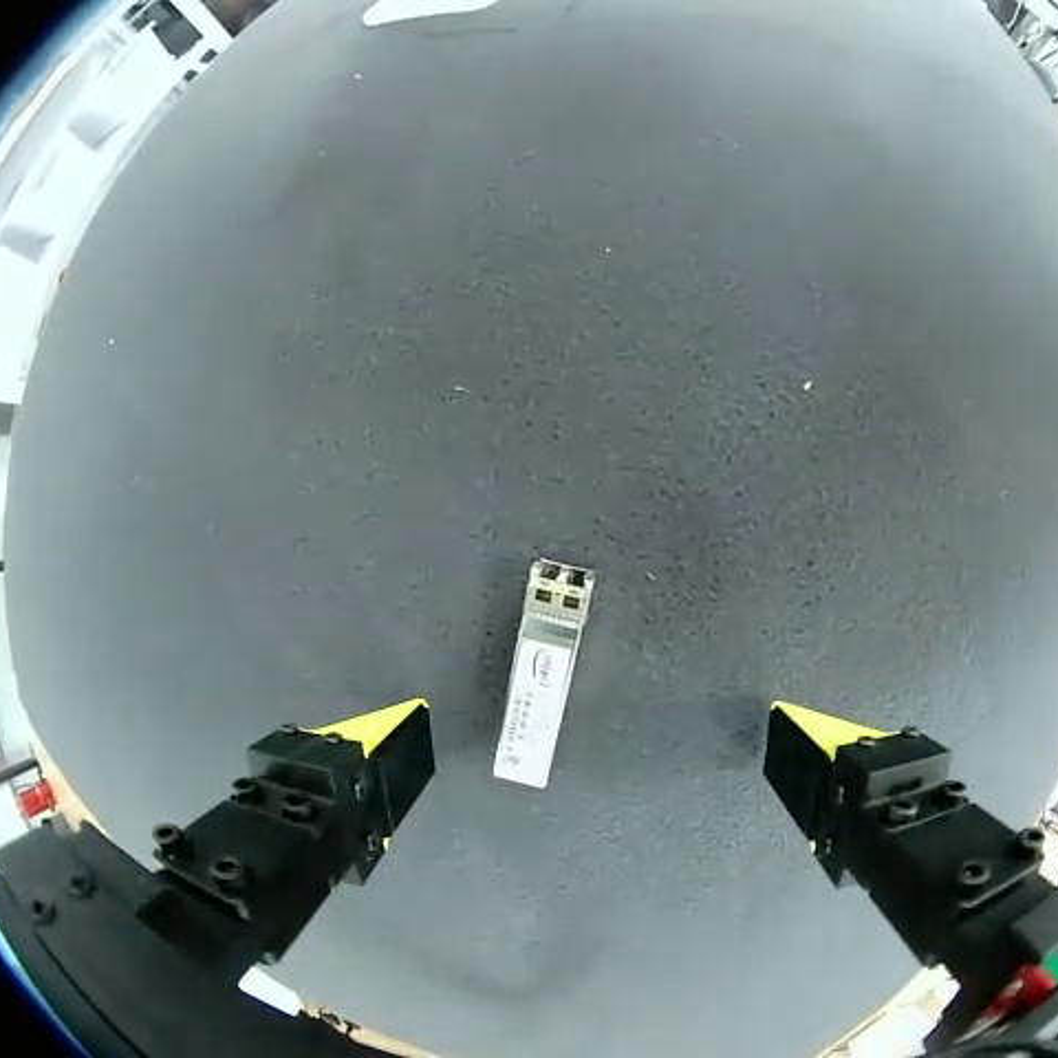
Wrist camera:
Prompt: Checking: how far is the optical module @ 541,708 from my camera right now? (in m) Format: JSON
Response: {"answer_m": 0.104}

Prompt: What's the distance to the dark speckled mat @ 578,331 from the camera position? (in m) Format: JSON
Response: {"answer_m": 0.108}

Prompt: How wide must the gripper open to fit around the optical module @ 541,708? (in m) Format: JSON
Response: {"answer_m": 0.014}

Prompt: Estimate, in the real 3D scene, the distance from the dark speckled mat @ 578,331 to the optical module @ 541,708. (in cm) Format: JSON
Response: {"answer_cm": 9.3}

